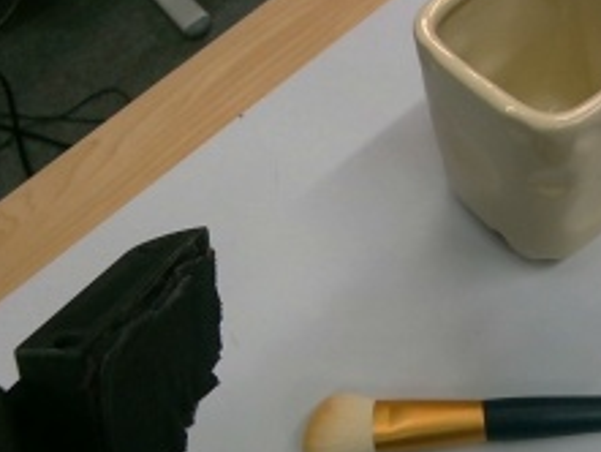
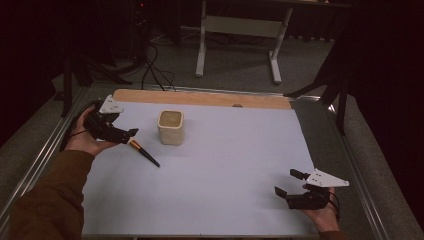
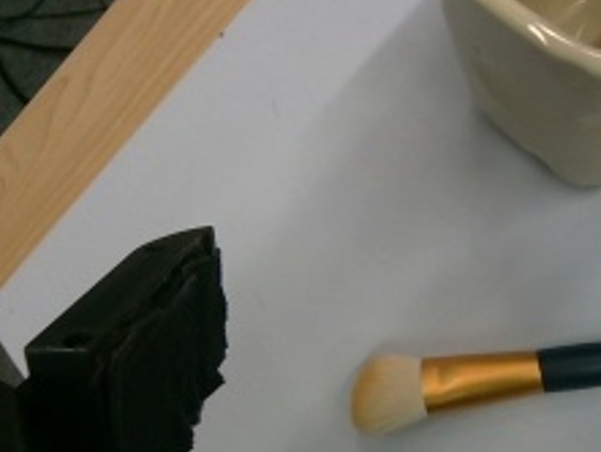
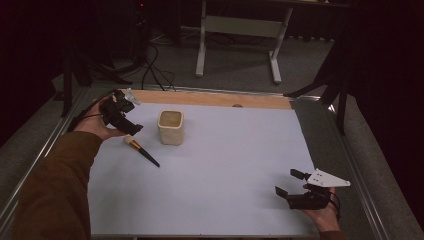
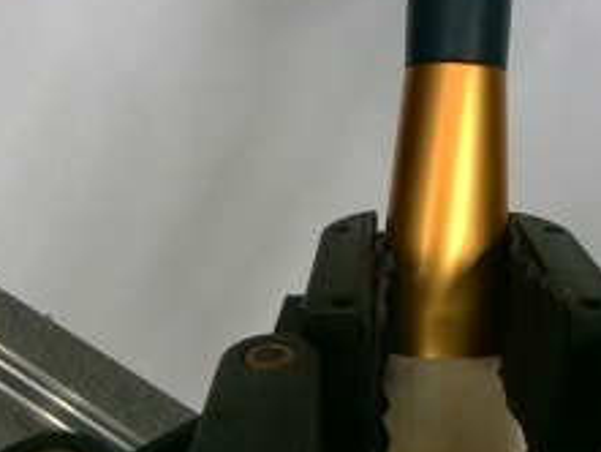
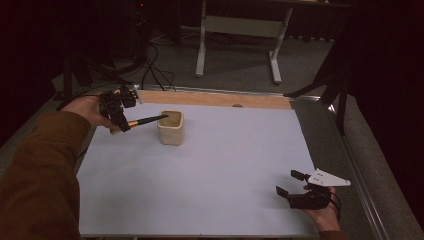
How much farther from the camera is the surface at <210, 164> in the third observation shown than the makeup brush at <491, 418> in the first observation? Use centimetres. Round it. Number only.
8
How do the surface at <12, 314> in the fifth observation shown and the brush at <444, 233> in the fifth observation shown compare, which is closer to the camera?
brush at <444, 233> in the fifth observation shown
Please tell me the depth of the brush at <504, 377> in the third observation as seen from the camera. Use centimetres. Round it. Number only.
22
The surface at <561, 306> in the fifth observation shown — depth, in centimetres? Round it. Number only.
7
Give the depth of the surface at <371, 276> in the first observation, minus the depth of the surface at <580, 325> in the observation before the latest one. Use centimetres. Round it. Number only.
22
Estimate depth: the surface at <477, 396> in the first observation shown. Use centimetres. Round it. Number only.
25
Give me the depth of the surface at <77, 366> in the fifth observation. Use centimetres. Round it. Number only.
109
